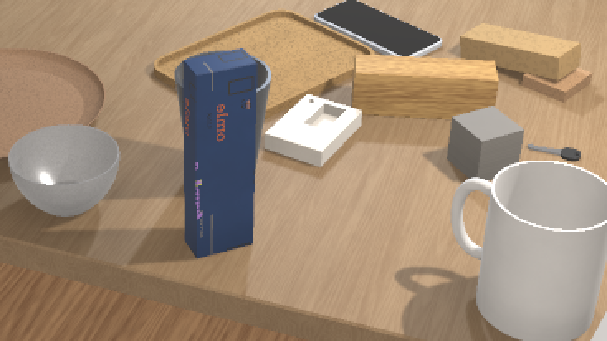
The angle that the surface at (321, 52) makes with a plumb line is 90 degrees.
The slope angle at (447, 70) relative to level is 2 degrees.
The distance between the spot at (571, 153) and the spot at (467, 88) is 0.116 m.
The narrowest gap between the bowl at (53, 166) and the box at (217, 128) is 0.073 m.
